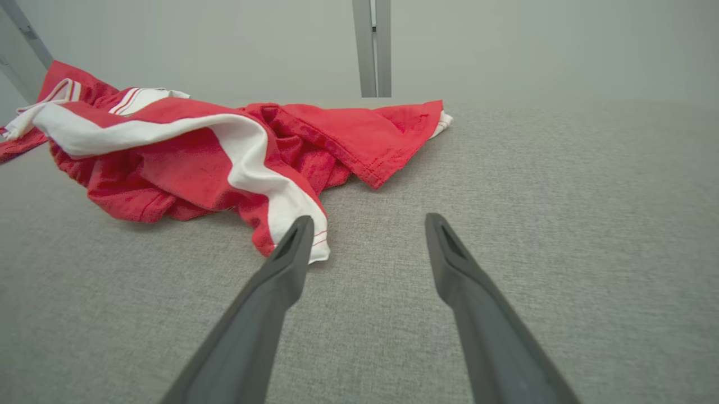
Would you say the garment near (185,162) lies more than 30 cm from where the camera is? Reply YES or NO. NO
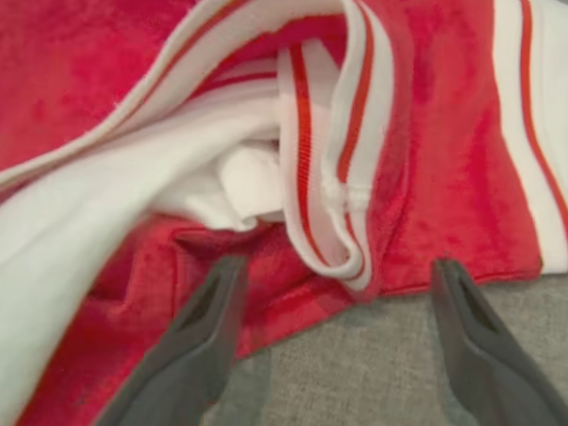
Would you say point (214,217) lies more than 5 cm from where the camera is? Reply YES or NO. YES
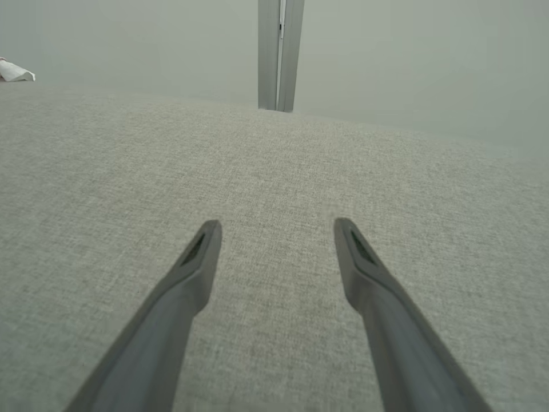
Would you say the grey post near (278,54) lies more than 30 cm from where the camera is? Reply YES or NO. YES
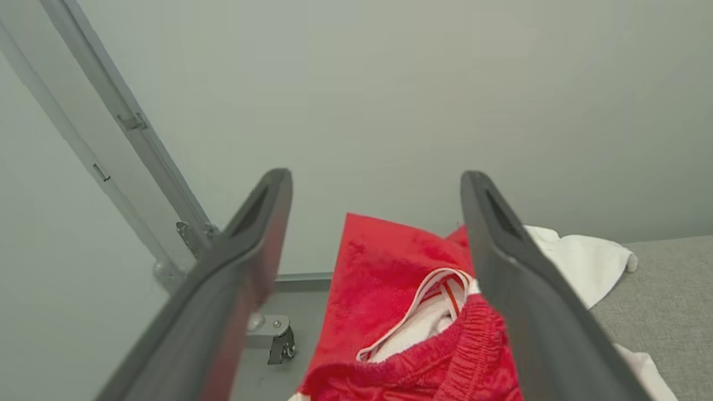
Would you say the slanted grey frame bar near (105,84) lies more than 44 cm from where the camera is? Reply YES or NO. YES
